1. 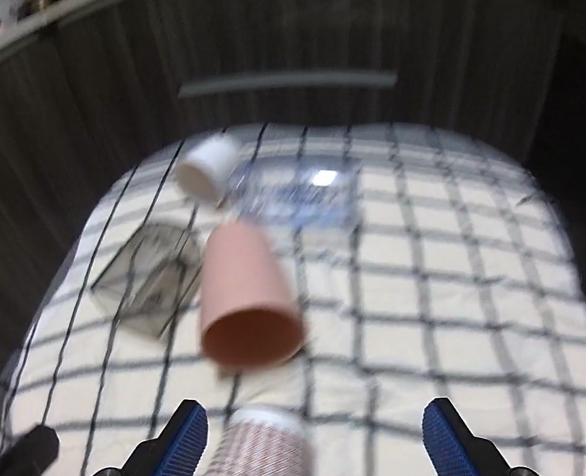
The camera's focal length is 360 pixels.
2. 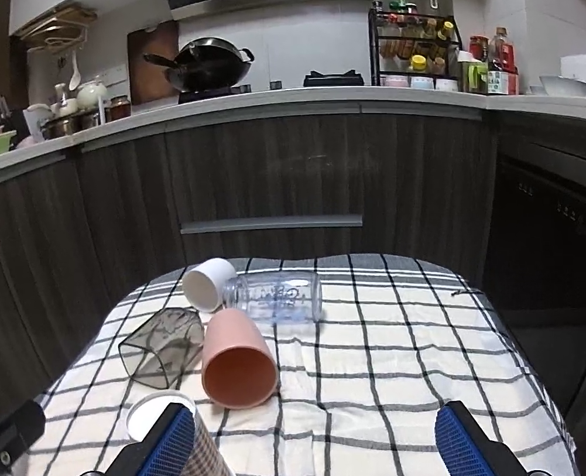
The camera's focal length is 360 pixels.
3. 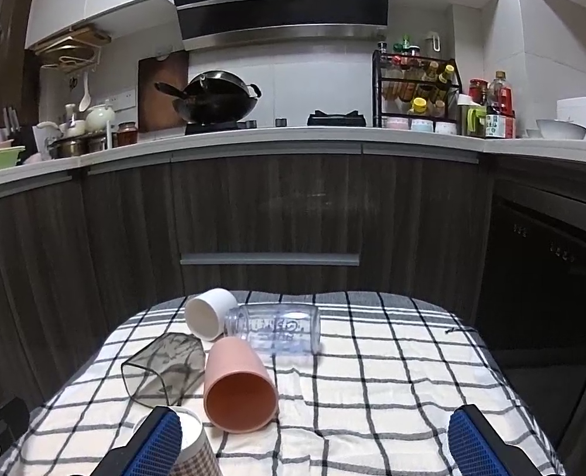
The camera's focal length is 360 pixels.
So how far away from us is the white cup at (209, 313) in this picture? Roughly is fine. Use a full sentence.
From the viewpoint of this photo, the white cup at (209, 313) is 51cm away.
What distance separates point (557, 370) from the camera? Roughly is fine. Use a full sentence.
The z-distance from the camera to point (557, 370) is 56cm.
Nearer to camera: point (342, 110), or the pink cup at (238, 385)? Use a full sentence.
Of point (342, 110) and the pink cup at (238, 385), the lower depth value goes to the pink cup at (238, 385).
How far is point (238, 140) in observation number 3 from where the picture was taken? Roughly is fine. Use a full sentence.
The range from the camera to point (238, 140) in observation number 3 is 106cm.
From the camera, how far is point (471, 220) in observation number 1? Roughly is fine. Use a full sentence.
The camera is separated from point (471, 220) in observation number 1 by 36cm.
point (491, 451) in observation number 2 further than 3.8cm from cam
Yes.
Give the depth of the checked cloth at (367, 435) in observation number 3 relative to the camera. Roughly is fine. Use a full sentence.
The checked cloth at (367, 435) in observation number 3 sits 31cm from the camera.
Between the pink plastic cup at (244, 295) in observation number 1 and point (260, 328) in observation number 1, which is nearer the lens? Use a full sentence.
Looking at point (260, 328) in observation number 1 and the pink plastic cup at (244, 295) in observation number 1, what sits nearer the lens is the pink plastic cup at (244, 295) in observation number 1.
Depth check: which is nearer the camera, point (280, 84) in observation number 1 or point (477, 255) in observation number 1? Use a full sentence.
Of point (280, 84) in observation number 1 and point (477, 255) in observation number 1, the lower depth value goes to point (477, 255) in observation number 1.
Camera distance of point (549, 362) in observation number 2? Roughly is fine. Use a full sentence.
The distance from the camera to point (549, 362) in observation number 2 is 62cm.
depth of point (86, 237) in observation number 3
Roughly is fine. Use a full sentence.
The camera is separated from point (86, 237) in observation number 3 by 122cm.
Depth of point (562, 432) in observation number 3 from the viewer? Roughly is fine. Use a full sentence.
The depth of point (562, 432) in observation number 3 is 49cm.
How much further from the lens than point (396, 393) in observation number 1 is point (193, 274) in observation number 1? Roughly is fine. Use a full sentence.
Subtracting the depth of point (396, 393) in observation number 1 from that of point (193, 274) in observation number 1 gives 10cm.
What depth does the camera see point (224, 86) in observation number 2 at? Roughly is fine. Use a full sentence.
Point (224, 86) in observation number 2 is at a depth of 129cm.
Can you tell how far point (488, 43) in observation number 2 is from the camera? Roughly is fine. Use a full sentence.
Looking through the camera, point (488, 43) in observation number 2 is about 106cm away.
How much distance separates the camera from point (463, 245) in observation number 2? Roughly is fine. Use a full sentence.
Point (463, 245) in observation number 2 is at a depth of 108cm.
